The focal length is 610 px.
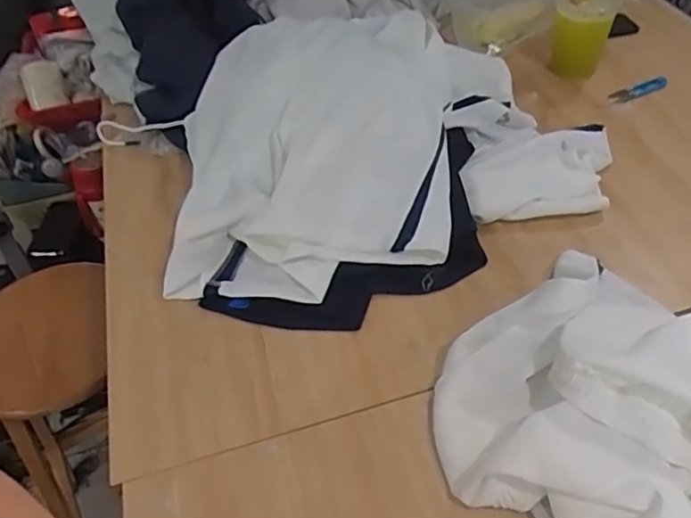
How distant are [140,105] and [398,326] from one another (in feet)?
1.90

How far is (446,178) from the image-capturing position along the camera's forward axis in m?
0.80

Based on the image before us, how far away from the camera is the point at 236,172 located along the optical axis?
0.82 m

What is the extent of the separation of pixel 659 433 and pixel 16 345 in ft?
2.92

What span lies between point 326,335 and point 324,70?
351 mm

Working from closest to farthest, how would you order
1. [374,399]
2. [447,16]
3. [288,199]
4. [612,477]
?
[612,477] → [374,399] → [288,199] → [447,16]

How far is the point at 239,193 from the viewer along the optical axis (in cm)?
81.0

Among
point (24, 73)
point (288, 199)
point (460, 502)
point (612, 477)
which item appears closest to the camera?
point (612, 477)

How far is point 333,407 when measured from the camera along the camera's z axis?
669 mm

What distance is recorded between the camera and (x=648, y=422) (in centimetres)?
57.0

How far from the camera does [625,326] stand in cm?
60.2

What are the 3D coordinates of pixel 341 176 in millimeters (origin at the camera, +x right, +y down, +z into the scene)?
(-5, -105, 772)

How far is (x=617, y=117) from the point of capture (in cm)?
99.5

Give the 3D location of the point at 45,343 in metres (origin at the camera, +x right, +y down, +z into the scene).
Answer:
(-0.455, 0.128, 0.943)

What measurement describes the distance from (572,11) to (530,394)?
72.2 centimetres

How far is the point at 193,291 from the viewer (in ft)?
2.56

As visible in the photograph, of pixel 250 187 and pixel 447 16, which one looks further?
pixel 447 16

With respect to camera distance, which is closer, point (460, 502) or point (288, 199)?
point (460, 502)

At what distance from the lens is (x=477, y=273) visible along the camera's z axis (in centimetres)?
78.2

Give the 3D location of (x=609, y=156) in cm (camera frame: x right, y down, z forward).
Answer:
(40.8, -15.8, 91.4)

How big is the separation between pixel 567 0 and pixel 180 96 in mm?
667

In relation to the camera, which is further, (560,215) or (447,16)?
(447,16)

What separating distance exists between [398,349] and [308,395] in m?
0.12
